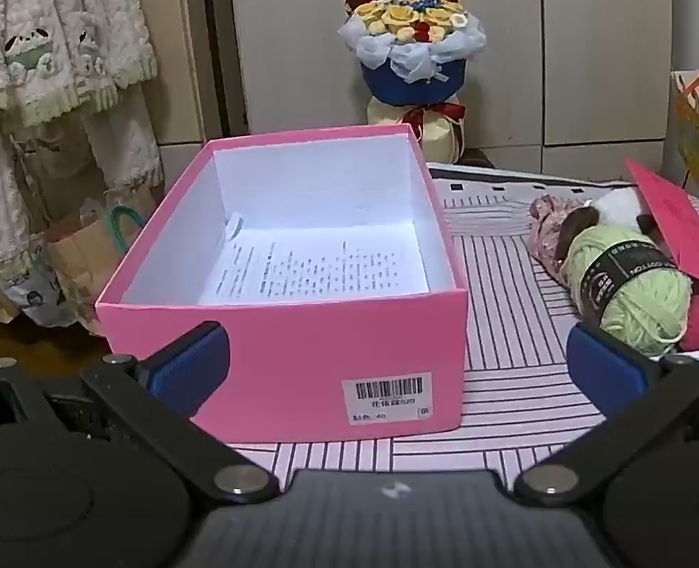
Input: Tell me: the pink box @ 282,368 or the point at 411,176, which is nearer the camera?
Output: The pink box @ 282,368
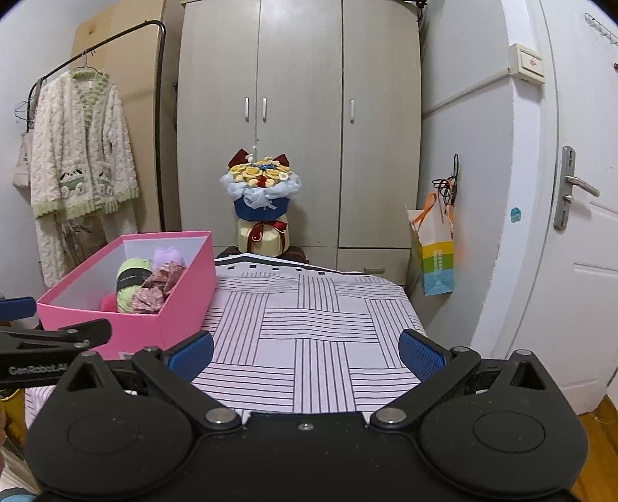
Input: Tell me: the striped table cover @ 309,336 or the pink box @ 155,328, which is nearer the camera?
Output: The pink box
